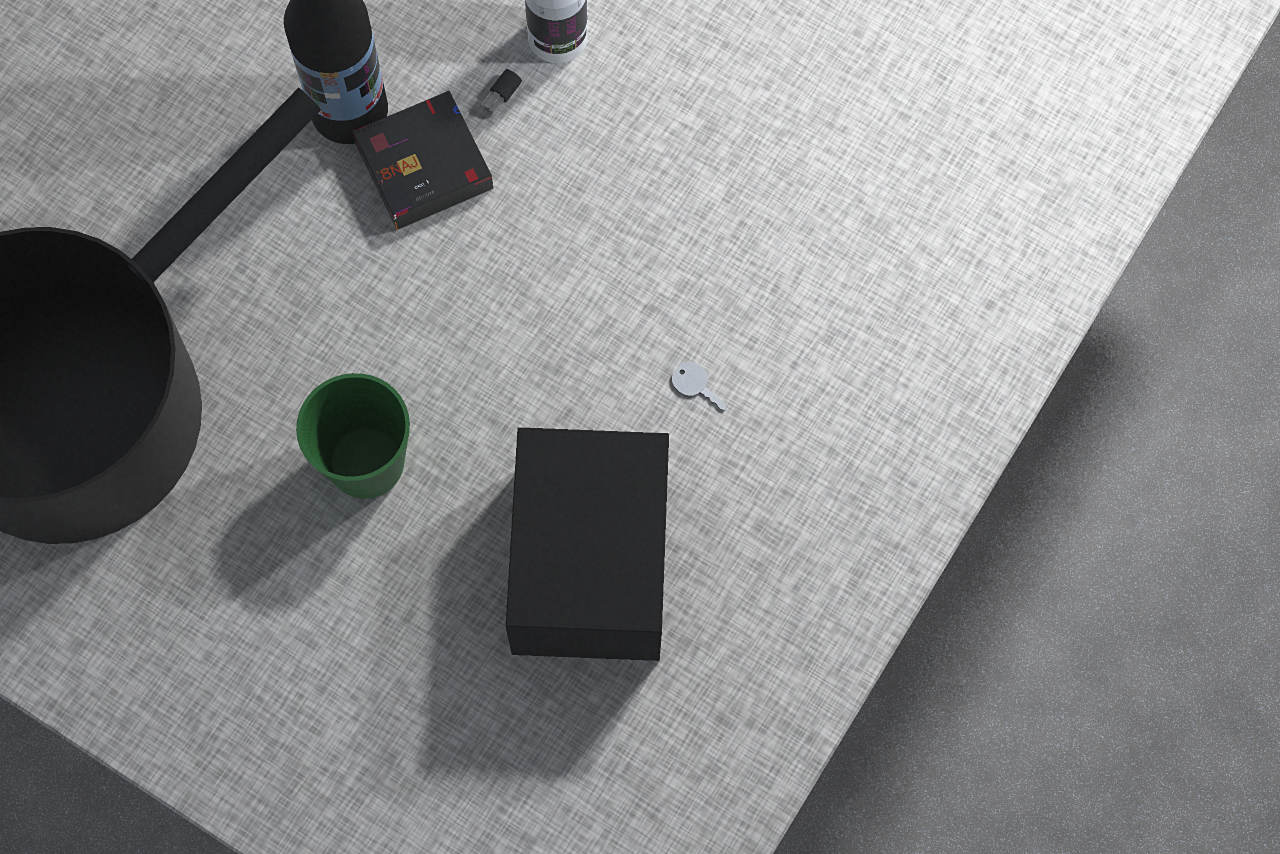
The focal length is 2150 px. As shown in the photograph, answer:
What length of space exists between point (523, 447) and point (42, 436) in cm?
36.5

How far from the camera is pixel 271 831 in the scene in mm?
1478

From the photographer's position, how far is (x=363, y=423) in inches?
61.38

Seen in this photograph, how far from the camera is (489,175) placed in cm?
160.8

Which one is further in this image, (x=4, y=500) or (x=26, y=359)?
(x=26, y=359)

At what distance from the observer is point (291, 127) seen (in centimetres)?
149.6

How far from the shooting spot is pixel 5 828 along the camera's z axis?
2.227 metres

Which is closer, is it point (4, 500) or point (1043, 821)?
point (4, 500)

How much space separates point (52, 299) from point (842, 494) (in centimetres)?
60.2

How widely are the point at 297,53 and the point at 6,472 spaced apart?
36.8 cm

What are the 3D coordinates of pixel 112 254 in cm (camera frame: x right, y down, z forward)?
(-36.8, -12.0, 149.8)

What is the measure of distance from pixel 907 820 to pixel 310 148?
101.2cm

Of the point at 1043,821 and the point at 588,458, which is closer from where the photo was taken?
the point at 588,458

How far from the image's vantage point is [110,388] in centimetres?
157.5

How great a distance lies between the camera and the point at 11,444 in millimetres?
1561

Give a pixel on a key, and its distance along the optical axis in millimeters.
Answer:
(694, 382), 1581 millimeters

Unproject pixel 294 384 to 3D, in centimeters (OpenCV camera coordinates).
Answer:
(-25.4, -3.1, 158.1)

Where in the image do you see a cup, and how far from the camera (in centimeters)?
(355, 433), 156.5 centimeters

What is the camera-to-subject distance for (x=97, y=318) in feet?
5.223
